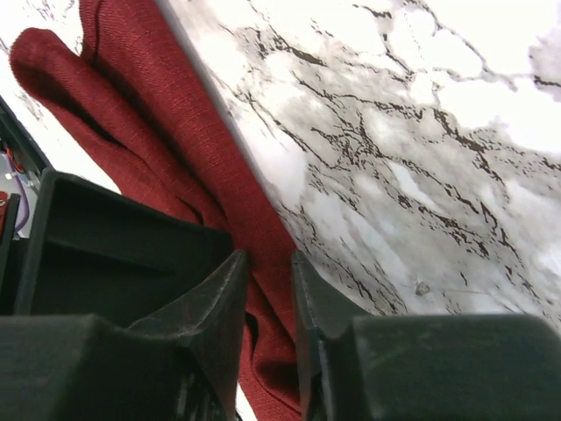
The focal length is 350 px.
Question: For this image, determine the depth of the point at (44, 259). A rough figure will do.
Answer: Around 98 millimeters.

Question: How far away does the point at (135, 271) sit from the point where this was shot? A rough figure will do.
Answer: Around 119 millimeters.

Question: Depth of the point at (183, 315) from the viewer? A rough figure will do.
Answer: Around 80 millimeters.

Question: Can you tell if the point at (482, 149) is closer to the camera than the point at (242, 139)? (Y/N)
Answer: Y.

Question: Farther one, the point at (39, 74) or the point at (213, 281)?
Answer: The point at (39, 74).

